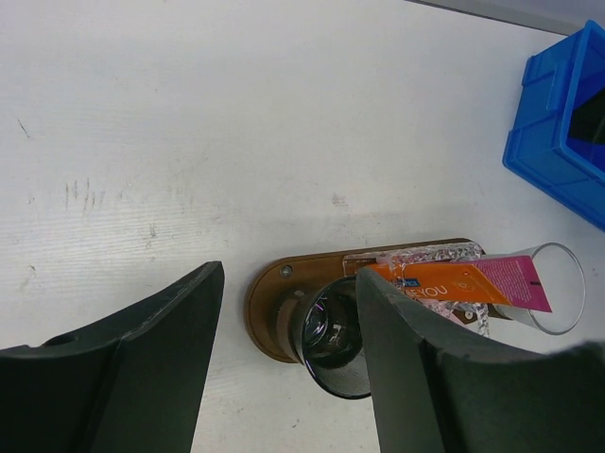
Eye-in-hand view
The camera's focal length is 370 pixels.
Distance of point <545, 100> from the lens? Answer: Looks like 48.0 centimeters.
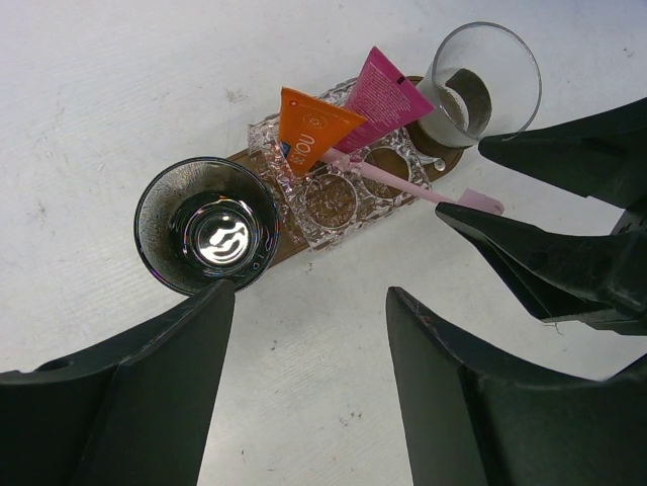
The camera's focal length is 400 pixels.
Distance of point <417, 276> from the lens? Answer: Looks like 39.9 centimeters.
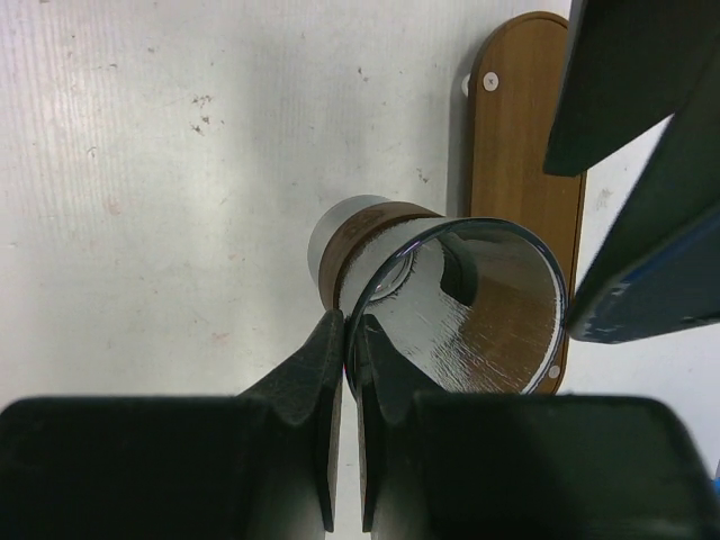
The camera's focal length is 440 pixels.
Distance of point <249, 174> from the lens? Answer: Looks like 27.5 centimeters.
